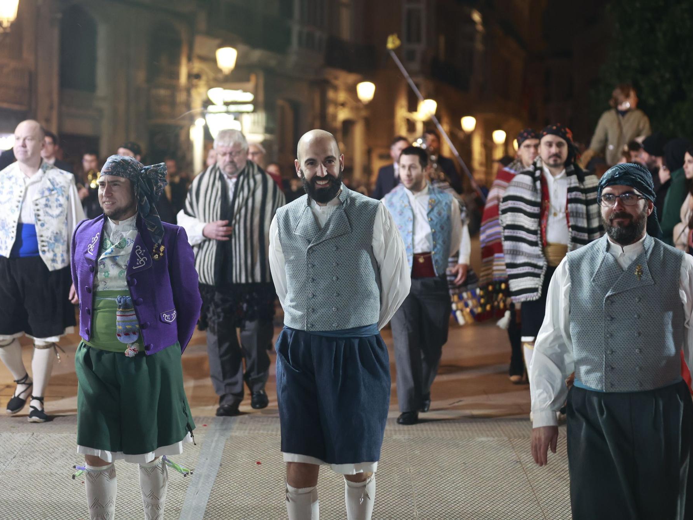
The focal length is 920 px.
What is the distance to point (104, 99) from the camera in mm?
17728

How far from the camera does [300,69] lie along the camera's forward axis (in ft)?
79.2

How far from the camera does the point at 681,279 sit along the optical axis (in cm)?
313

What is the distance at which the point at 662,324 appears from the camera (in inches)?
123

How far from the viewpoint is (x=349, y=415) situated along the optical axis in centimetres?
373

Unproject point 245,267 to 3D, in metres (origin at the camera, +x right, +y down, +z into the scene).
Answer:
(-0.73, 0.05, 6.61)

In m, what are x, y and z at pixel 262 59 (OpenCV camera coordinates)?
(-2.05, -4.88, 22.37)

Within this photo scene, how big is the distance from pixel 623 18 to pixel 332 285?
512 inches

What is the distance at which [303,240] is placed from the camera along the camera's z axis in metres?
3.89

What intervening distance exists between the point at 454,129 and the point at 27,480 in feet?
96.8

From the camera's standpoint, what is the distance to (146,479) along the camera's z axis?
3956mm

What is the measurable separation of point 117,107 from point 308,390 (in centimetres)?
1517

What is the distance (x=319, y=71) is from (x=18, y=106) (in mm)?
10620

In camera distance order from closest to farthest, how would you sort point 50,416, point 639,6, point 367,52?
point 50,416
point 639,6
point 367,52

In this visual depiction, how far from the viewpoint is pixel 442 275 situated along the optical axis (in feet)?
21.4

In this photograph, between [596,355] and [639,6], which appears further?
[639,6]

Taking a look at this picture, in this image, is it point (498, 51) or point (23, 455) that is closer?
point (23, 455)

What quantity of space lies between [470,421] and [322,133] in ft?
10.3

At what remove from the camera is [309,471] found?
376cm

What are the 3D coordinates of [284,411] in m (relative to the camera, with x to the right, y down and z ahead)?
(-0.26, 0.63, 3.79)

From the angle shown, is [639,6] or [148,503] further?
[639,6]

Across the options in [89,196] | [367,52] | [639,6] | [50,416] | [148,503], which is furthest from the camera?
[367,52]

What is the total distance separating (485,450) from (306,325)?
2.26 meters
